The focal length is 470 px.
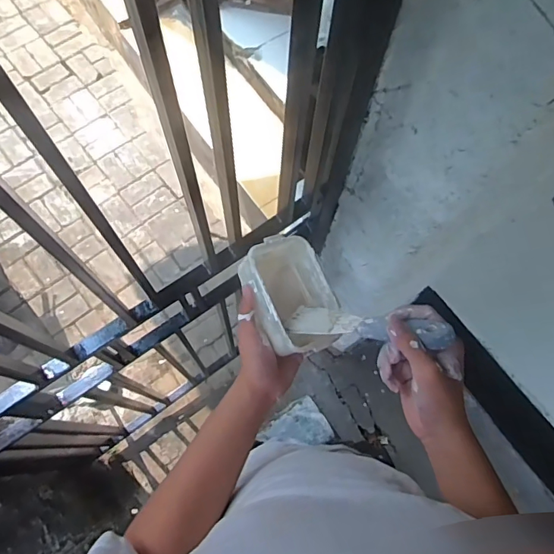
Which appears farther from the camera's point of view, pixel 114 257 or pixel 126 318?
pixel 114 257

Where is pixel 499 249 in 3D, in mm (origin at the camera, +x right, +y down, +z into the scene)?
(662, -80, 1403)

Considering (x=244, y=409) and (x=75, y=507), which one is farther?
(x=75, y=507)

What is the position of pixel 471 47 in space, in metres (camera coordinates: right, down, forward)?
(0.243, -0.287, 0.590)

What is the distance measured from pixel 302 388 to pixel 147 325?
1.064m

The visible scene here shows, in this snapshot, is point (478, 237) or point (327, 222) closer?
point (327, 222)

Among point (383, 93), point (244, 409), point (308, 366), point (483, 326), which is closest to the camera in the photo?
point (244, 409)

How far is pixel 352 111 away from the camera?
2.834ft

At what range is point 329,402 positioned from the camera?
2.012 metres

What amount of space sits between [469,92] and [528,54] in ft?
0.356

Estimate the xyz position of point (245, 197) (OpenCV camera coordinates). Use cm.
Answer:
(-15.0, -37.4, 222.0)

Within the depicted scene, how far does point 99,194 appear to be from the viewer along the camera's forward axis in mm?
2299

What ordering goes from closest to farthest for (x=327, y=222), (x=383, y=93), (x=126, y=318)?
(x=383, y=93) → (x=126, y=318) → (x=327, y=222)

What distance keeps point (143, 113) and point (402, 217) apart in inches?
77.81

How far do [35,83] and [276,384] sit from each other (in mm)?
2565

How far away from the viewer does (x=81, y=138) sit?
7.918 ft

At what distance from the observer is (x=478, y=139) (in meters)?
0.662

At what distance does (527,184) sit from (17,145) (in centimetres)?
237.2

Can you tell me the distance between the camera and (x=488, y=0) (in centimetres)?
53.4

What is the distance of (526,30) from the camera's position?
51.2 cm

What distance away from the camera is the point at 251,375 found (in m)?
0.545

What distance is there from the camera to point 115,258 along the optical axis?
7.258 ft

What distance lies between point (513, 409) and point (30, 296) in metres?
2.037
